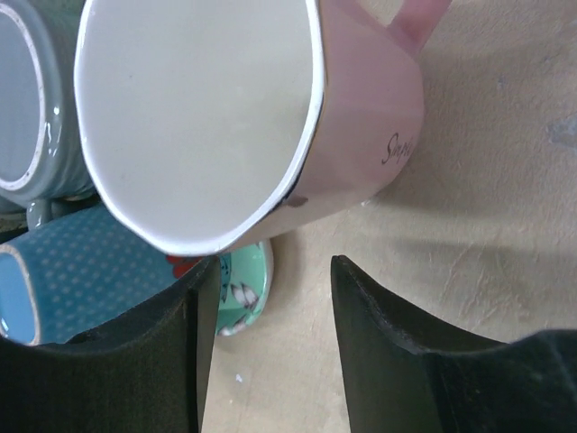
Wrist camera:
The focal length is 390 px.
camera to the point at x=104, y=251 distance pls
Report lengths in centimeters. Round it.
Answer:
18 centimeters
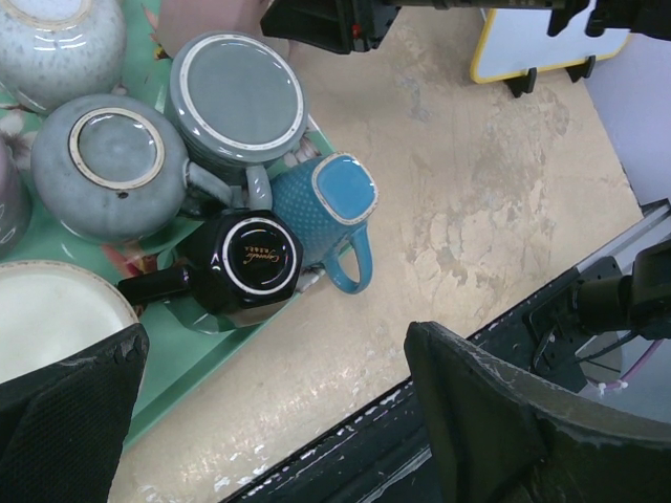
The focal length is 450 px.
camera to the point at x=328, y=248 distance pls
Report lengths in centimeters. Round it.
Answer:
34 centimeters
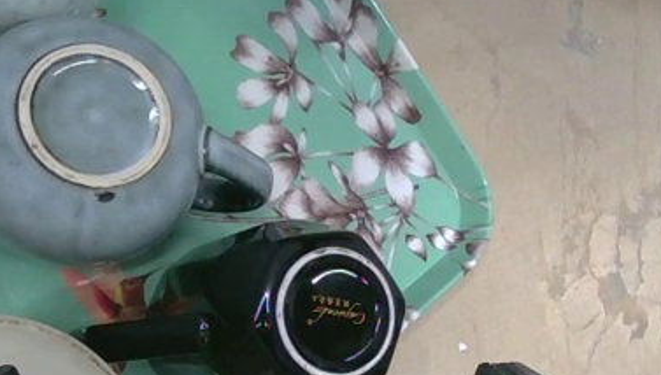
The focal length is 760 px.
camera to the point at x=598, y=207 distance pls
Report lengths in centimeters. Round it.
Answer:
49 centimeters
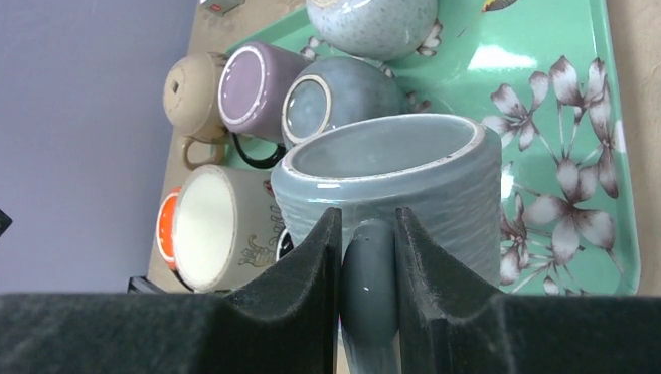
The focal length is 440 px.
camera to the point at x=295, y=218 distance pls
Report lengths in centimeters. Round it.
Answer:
17 centimeters
